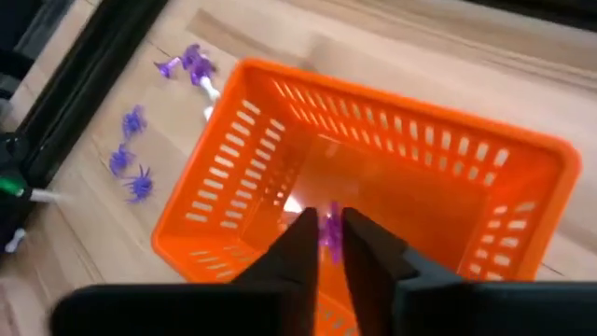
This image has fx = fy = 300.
**What is the current distance between the fingertips and the red-orange slotted bin at (374, 177)?**
About 72 millimeters.

